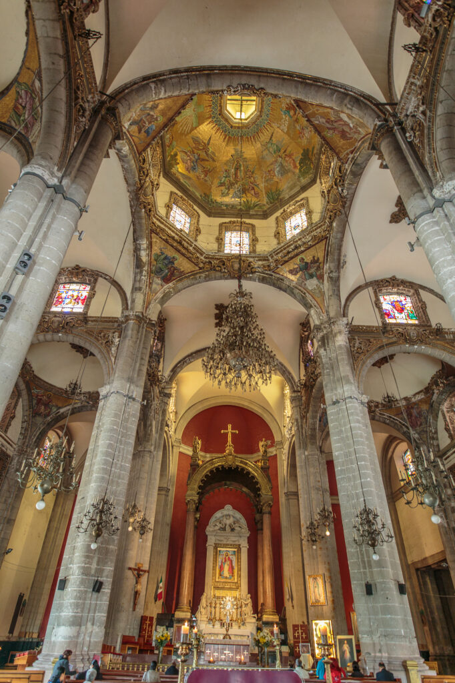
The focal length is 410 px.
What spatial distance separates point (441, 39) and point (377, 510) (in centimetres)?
972

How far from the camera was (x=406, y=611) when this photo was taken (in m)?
8.70

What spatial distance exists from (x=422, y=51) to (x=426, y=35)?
24 cm

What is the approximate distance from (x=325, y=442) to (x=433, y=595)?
7.47 meters

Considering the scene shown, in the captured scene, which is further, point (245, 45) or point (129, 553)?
point (129, 553)

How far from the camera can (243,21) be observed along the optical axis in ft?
32.6

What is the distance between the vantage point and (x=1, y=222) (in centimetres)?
586

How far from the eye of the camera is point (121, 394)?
11.6m

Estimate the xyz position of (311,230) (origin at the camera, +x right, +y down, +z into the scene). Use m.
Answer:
(3.08, -4.09, 14.95)

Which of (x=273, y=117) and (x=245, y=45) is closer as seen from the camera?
(x=245, y=45)

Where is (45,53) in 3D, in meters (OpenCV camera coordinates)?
(-3.45, -5.44, 7.68)

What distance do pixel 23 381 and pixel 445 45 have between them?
54.1 ft

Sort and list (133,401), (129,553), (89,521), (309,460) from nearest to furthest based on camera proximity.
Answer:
(89,521) < (133,401) < (129,553) < (309,460)

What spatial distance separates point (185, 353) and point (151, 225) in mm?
6570

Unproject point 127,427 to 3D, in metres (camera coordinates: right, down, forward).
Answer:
(-2.76, 2.38, 11.18)

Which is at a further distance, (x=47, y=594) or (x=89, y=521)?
(x=47, y=594)

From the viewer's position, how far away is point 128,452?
10.8 metres

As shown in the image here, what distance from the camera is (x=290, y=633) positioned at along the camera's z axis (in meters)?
17.1

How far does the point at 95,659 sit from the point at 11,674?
206 centimetres

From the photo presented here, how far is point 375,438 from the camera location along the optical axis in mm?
19859

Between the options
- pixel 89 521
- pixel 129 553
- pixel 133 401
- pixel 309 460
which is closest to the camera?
pixel 89 521

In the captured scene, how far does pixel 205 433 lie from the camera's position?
24.9 meters

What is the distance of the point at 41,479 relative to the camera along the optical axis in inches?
372
